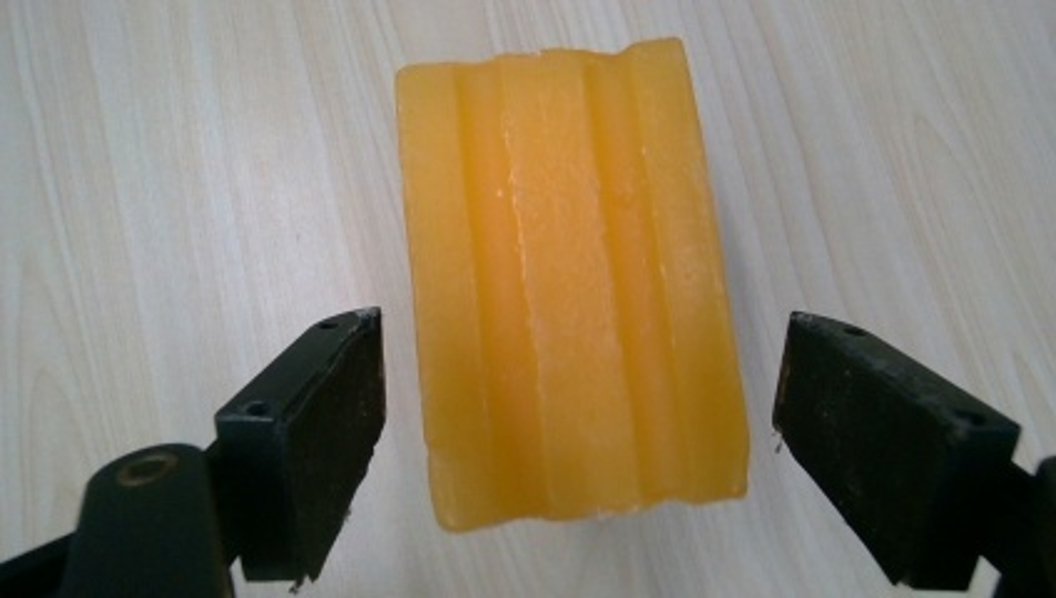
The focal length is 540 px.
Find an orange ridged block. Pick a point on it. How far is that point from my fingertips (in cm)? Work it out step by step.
Where the fingertips would meet: at (569, 340), depth ≈ 11.2 cm
Orange ridged block: at (581, 377), depth ≈ 11.7 cm
Ahead = object depth - fingertip depth = 11.7 - 11.2 = 0.5 cm
Right of the fingertips ≈ 0.3 cm
Down from the fingertips ≈ 0.8 cm
Distance = √(ahead² + right² + down²) = √(0.5² + 0.3² + 0.8²) = 1.0 cm
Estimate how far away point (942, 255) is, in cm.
20.8
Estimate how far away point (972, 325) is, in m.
0.205
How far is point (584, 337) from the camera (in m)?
0.119
